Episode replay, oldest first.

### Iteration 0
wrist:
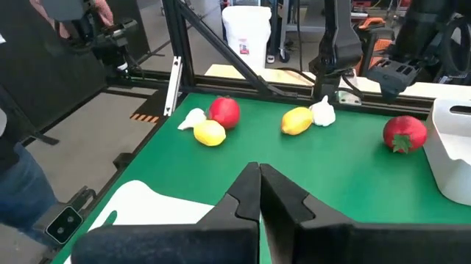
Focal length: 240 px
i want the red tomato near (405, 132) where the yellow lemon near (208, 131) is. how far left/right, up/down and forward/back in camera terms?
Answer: left: 14.2 inches, up: 0.1 inches, forward: 1.8 inches

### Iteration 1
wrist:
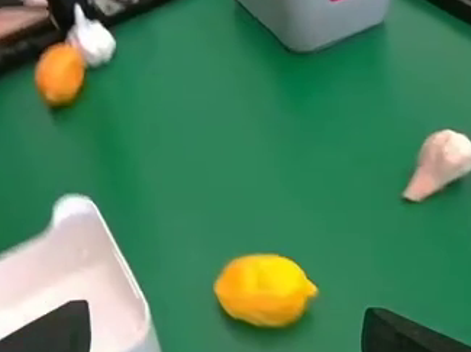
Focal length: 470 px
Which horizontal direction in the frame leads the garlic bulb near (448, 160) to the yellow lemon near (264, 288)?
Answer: left
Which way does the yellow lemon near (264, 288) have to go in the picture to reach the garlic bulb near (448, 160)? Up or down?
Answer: up
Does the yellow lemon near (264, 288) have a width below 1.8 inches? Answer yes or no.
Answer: no
